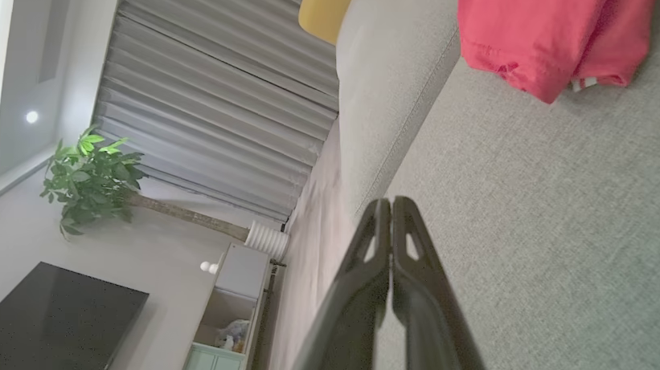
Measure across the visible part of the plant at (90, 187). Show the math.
Real size ≈ 79.2 cm
Edges: (76, 235), (105, 138)
Size in the image = √((105 - 76)² + (235 - 138)²) = 101 px
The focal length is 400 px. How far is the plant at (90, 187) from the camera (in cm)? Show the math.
Depth = focal length · real size / size in the image = 400 · 79.2 / 101 = 313.7 cm
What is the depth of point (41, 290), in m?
2.355
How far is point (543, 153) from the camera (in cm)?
21.0
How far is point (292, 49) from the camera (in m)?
3.554
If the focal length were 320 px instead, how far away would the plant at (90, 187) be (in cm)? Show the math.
Depth = focal length · real size / size in the image = 320 · 79.2 / 101 = 250.9 cm
